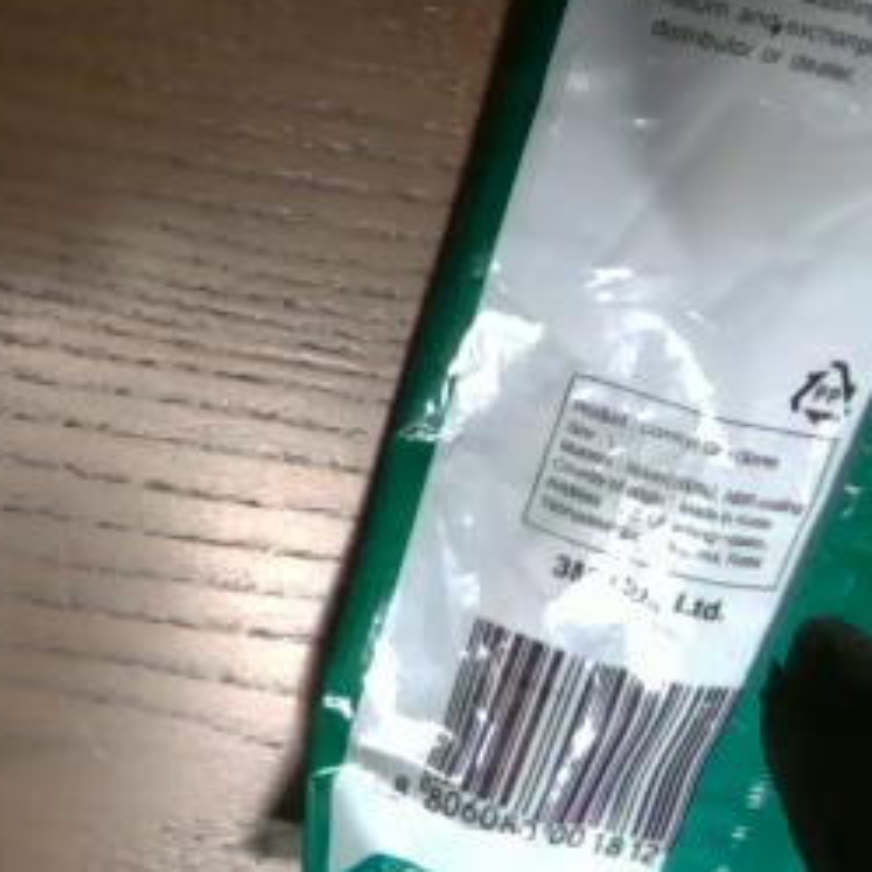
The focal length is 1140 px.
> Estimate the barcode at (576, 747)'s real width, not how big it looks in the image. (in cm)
3.4
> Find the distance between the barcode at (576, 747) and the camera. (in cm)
15.2
